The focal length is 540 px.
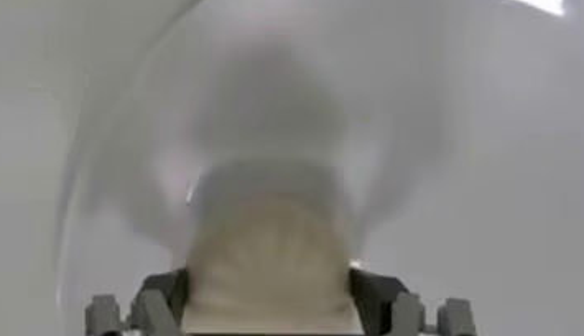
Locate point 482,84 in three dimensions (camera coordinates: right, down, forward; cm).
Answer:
(8.7, -3.8, 25.5)

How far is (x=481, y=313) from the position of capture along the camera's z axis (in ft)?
0.863

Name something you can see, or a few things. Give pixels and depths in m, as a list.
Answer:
- white plate [502,130]: 0.261 m
- baozi [268,246]: 0.231 m

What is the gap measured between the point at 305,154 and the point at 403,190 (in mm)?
50

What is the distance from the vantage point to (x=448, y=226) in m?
0.261

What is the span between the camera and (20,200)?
23.9cm

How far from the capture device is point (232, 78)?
239mm

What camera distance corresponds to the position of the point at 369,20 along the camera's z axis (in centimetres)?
24.0

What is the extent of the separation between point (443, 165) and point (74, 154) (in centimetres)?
17.2

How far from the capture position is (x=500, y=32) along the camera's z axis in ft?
0.807

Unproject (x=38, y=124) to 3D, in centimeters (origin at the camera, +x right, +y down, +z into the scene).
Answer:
(-11.7, -2.0, 23.9)

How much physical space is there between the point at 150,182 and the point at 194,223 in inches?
1.09

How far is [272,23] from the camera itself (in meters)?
0.236

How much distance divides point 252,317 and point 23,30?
16.6 centimetres

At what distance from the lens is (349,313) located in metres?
0.233
